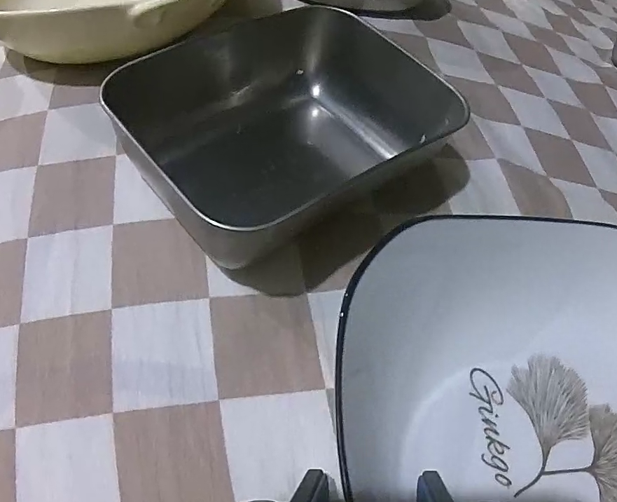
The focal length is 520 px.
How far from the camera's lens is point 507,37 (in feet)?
1.204

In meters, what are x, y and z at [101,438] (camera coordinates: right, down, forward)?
(-0.072, 0.060, 0.161)

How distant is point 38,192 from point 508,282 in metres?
0.199

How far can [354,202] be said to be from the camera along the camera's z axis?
235mm

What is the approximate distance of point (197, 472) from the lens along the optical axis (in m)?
0.159

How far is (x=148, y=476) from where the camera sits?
0.156 meters

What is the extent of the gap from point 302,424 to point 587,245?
0.408 feet

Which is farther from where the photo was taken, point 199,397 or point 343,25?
point 343,25

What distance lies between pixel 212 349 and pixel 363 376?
6.4 cm

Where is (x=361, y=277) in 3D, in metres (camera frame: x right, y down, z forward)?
(0.016, 0.008, 0.155)

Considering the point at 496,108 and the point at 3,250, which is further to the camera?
the point at 496,108

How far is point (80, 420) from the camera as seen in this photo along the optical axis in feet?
0.533

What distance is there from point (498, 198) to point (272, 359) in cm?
14.4

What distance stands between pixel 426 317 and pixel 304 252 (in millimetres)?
69

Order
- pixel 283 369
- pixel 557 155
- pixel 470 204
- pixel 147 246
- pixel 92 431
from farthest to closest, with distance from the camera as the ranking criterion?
pixel 557 155, pixel 470 204, pixel 147 246, pixel 283 369, pixel 92 431

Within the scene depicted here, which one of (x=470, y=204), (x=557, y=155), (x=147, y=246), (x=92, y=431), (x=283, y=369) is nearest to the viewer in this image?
(x=92, y=431)

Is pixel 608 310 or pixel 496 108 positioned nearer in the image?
pixel 608 310

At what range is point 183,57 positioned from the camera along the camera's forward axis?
0.218 meters

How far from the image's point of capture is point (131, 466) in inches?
6.18

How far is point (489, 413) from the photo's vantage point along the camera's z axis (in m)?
0.165

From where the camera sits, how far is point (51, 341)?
0.581ft

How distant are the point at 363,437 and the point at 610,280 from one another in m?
0.116

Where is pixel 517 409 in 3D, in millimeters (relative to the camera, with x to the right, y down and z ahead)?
(74, 54, 168)
